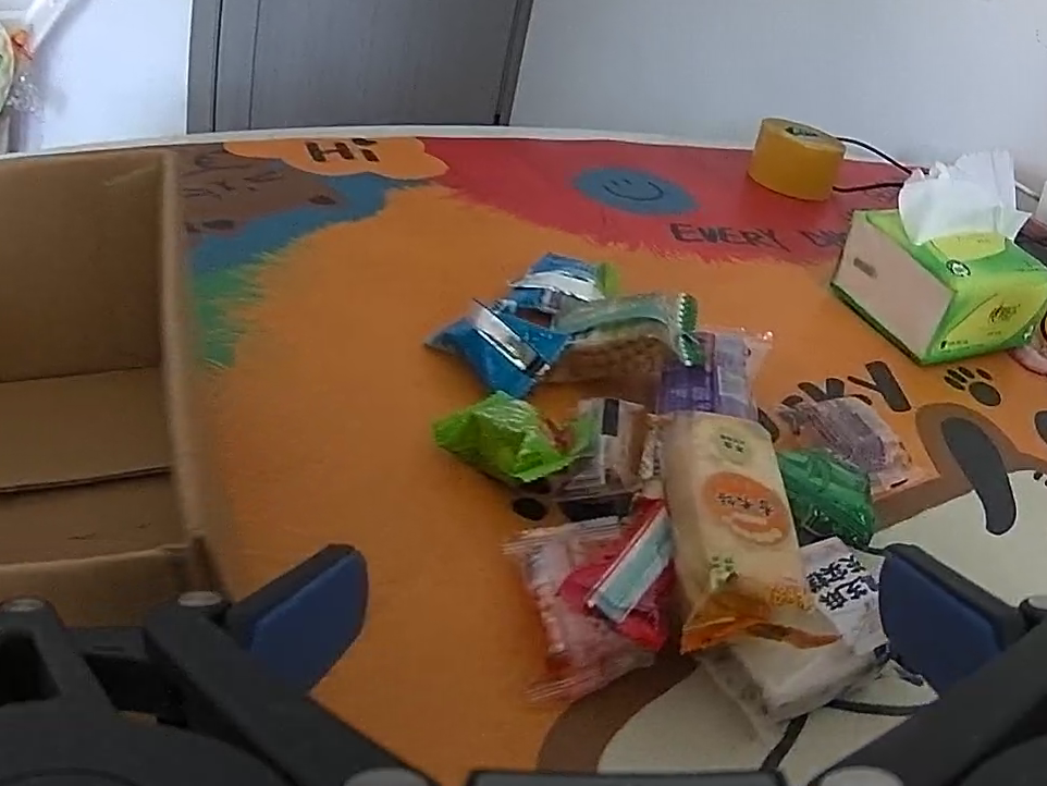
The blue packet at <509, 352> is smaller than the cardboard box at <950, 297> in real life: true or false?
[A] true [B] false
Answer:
A
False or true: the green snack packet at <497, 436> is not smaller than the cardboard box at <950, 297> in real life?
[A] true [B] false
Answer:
B
